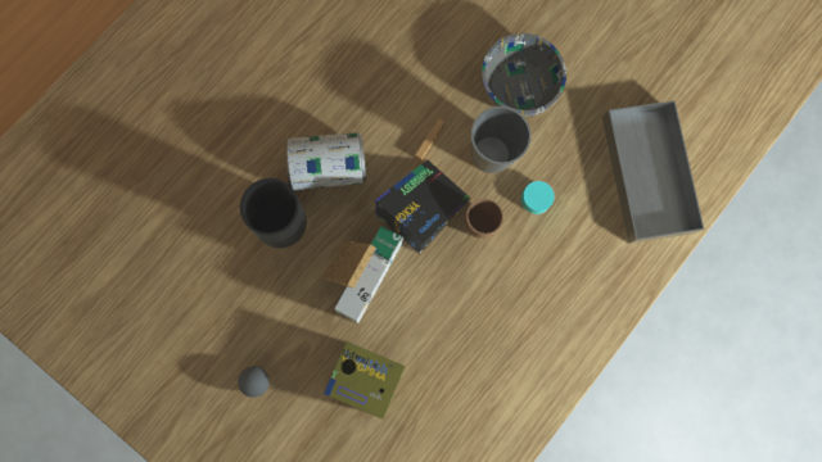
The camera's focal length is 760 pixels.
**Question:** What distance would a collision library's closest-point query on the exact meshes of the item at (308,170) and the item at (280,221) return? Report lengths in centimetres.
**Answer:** 0.8

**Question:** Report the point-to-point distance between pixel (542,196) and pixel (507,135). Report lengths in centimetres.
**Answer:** 10.4

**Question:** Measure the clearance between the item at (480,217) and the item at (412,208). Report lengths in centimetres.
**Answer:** 1.2

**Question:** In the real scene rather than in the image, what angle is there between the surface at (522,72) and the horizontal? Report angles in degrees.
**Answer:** 0

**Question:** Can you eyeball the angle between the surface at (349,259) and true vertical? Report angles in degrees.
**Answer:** 25

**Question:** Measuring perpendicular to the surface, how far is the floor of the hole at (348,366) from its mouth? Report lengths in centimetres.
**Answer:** 4.1

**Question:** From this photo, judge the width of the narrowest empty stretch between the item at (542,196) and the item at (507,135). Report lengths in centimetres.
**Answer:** 4.0

